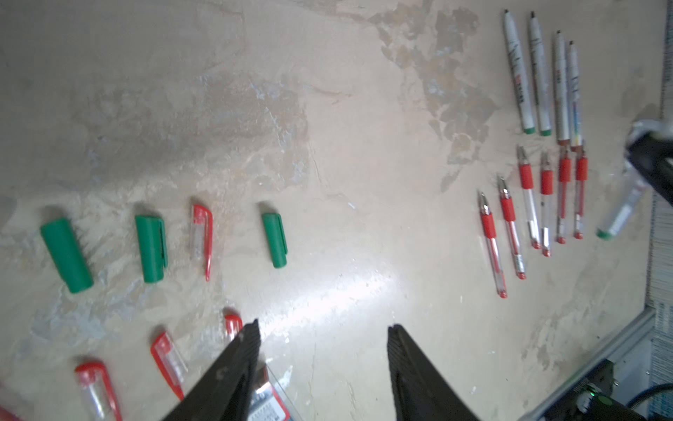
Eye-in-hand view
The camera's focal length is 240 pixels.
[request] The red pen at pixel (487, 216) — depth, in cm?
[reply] 27.3 cm
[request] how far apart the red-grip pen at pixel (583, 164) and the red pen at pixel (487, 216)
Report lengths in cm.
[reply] 20.2 cm
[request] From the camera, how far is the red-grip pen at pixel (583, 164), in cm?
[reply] 33.5 cm
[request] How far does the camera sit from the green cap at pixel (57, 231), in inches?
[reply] 5.3 in
